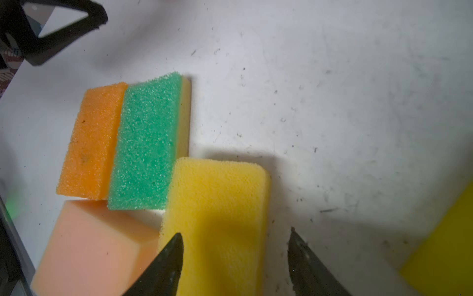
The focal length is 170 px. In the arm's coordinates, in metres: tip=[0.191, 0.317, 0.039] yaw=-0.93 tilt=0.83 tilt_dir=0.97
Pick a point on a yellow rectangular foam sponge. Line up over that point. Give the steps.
Yellow rectangular foam sponge: pixel (217, 195)
Going straight down, the gripper lands at: (236, 239)
Error right in the picture: about -0.013 m
Error up in the picture: about 0.023 m
Picture right, in the arm's axes = (cos(yaw), sin(yaw)) = (cos(-0.93), sin(-0.93)) = (0.598, -0.802)
Picture up, in the arm's axes = (-sin(yaw), cos(yaw)) = (0.802, 0.598)
Move = error right * picture right + error up * picture up = -0.013 * (0.598, -0.802) + 0.023 * (0.802, 0.598) = (0.011, 0.024) m
New position = tip + move = (0.191, 0.317) + (0.011, 0.024) = (0.202, 0.341) m
Length of the move = sqrt(0.011^2 + 0.024^2) = 0.026 m
Lined up before moving (within 0.02 m)? 0.026 >= 0.02, so no
